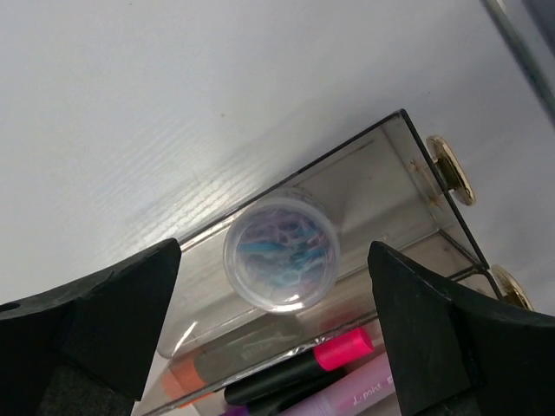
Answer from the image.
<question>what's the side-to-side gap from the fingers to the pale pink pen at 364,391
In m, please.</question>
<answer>Right 0.06 m</answer>
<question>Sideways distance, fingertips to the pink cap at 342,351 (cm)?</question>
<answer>Right 4 cm</answer>
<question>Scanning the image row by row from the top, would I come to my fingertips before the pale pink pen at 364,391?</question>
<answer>Yes</answer>
